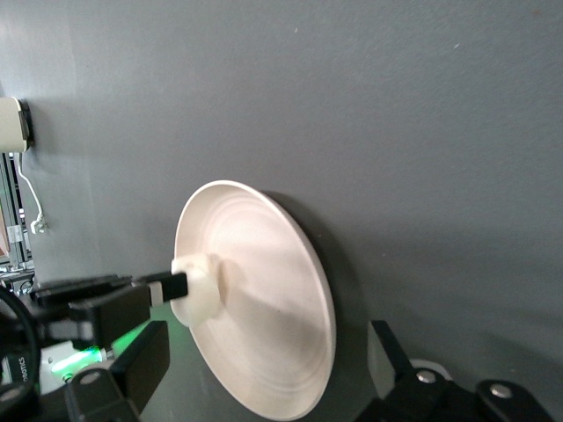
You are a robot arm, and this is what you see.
What's the distance from my viewpoint to the spot at (416, 61) (inches)? Digits only.
7.0
What is the direct line distance between the spot at (491, 224) and the spot at (526, 182) (inches)? Digits only.
1.0
closest to cam between the spot at (409, 336) and the spot at (42, 50)?
spot at (409, 336)
